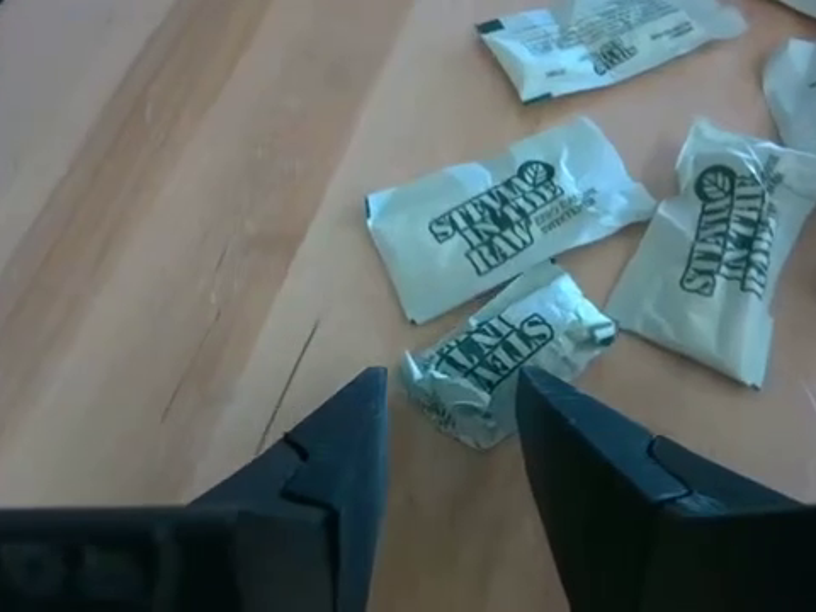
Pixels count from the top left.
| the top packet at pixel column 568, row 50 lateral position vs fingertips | Right 31 mm |
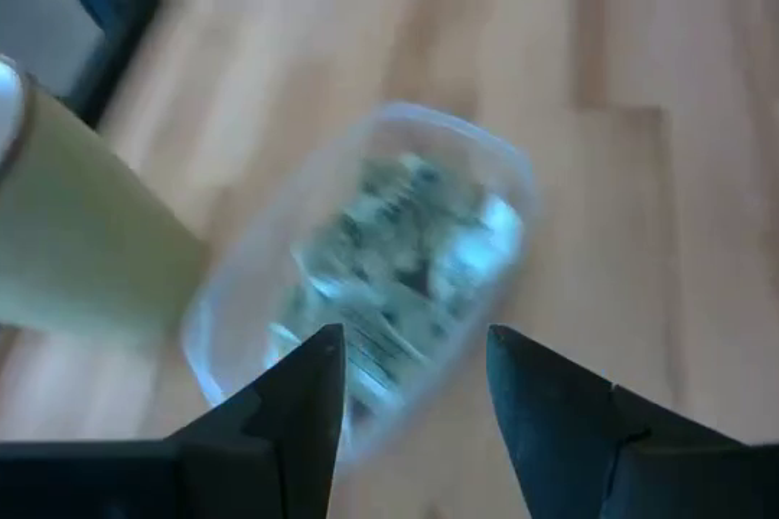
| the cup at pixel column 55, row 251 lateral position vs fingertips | Left 128 mm |
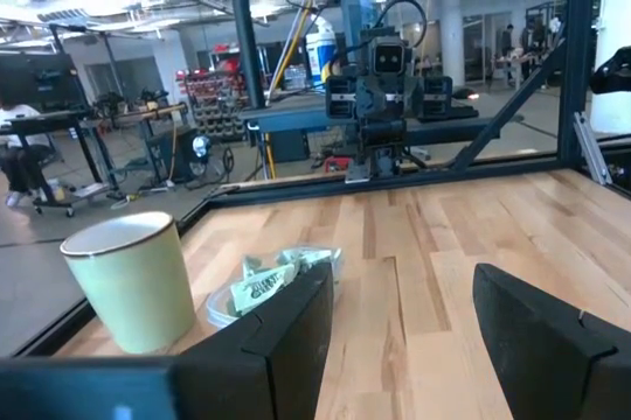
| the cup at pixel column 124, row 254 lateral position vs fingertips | Left 189 mm |
